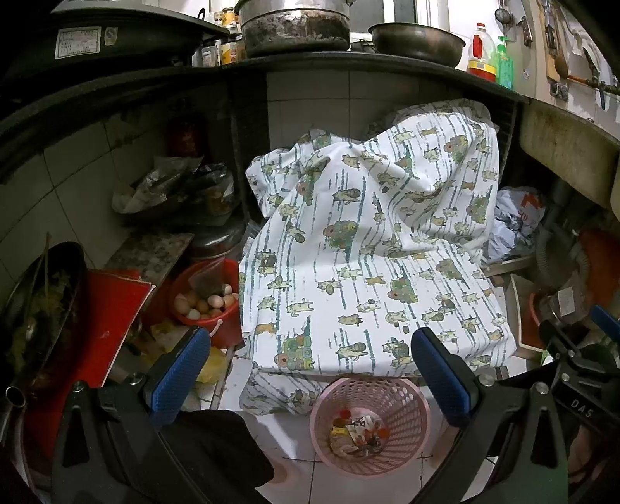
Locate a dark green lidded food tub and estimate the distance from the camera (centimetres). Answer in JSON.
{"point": null, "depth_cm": null}
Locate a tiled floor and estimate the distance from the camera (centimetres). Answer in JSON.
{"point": [298, 461], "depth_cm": 46}
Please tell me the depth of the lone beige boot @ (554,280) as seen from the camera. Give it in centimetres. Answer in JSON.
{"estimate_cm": null}
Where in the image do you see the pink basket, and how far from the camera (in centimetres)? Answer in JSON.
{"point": [370, 427], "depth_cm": 51}
